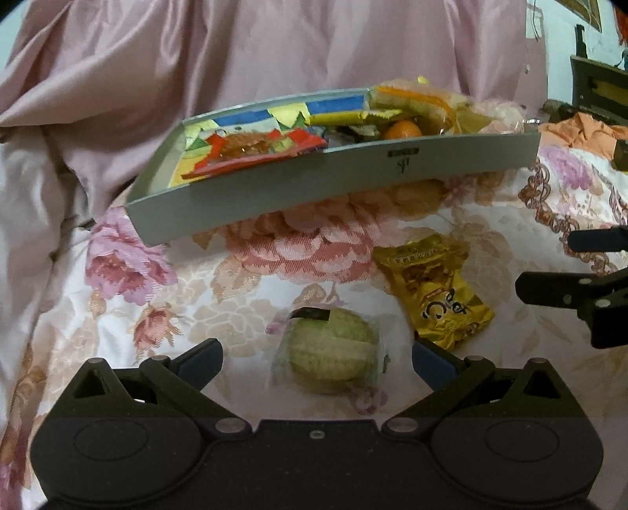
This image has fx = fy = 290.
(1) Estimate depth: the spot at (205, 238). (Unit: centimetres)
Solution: 22.8 centimetres.
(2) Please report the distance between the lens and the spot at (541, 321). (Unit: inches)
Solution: 6.4 inches.
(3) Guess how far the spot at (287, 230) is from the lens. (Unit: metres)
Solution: 0.235 metres.
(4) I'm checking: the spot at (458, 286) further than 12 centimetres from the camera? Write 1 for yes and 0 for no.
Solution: 1
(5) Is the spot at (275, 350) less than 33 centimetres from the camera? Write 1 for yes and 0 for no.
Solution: 1
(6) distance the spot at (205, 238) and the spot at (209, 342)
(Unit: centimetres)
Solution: 12.9 centimetres.
